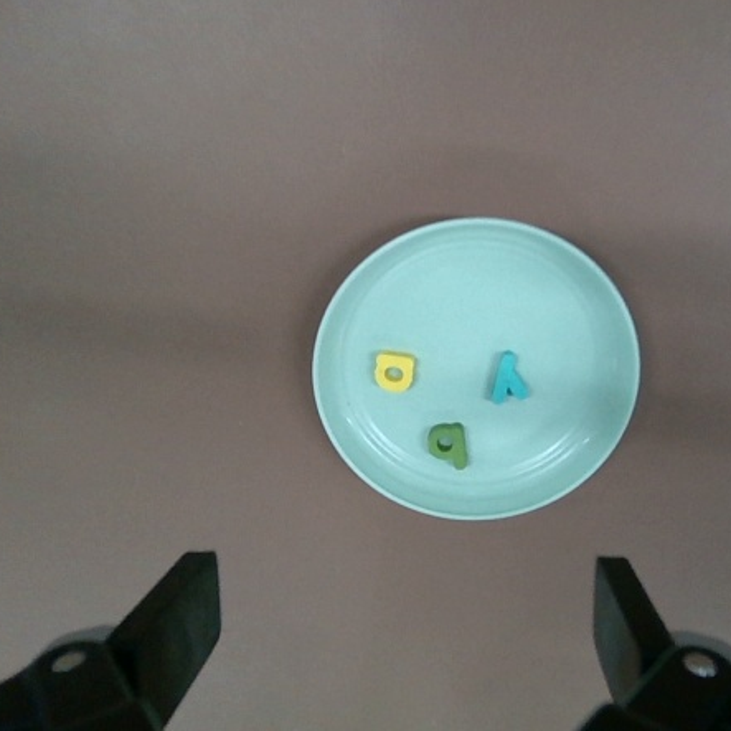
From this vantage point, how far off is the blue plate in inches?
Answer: It's 15.4 inches away.
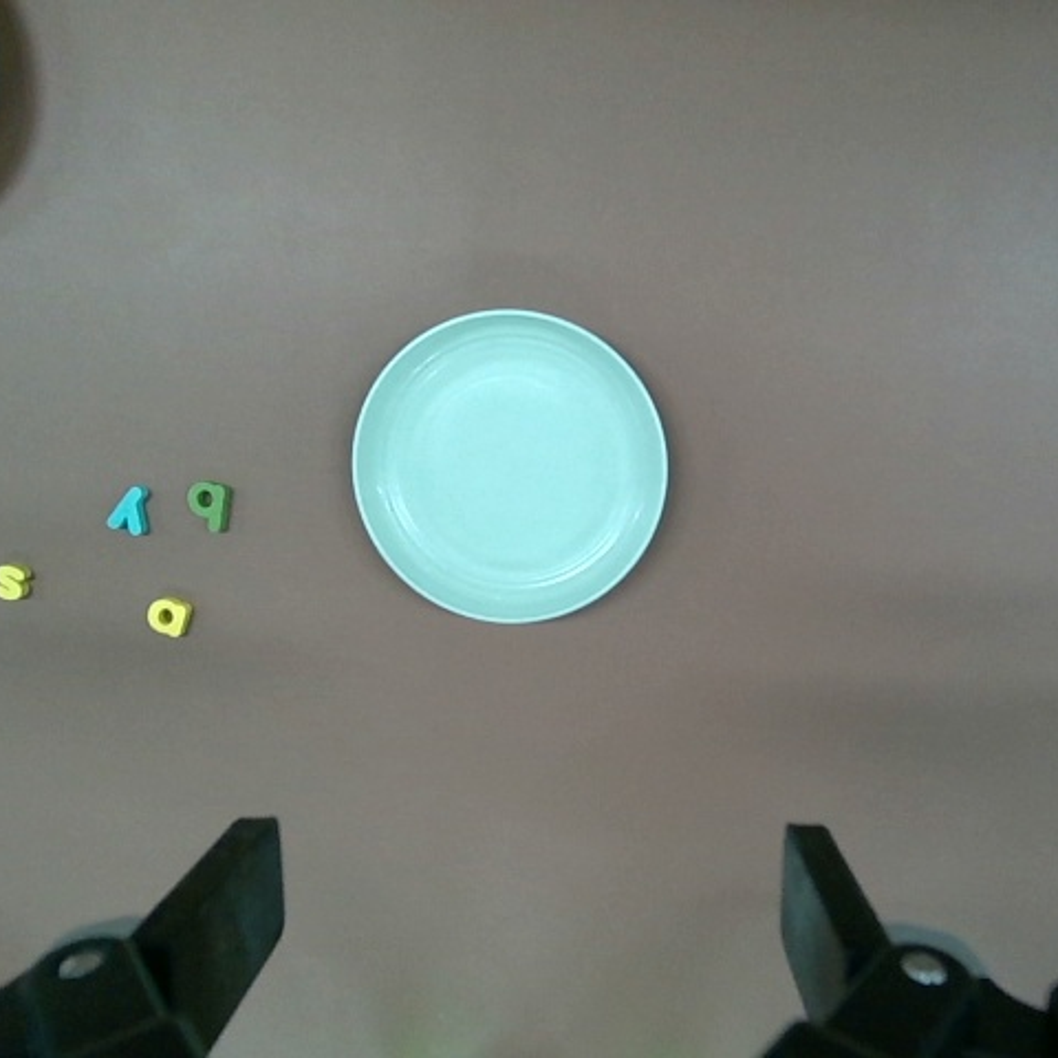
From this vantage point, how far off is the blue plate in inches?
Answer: It's 21.9 inches away.
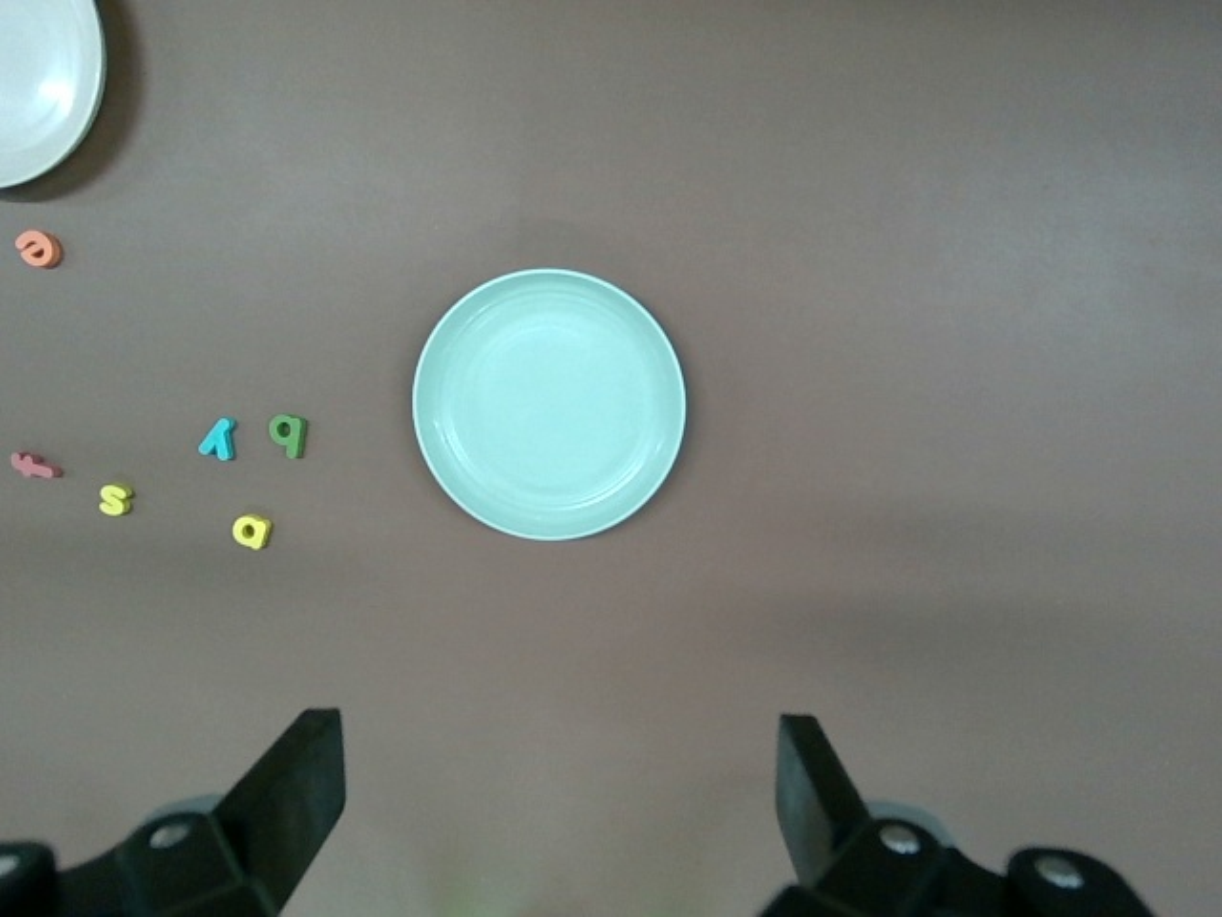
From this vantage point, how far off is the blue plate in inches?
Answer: It's 21.9 inches away.
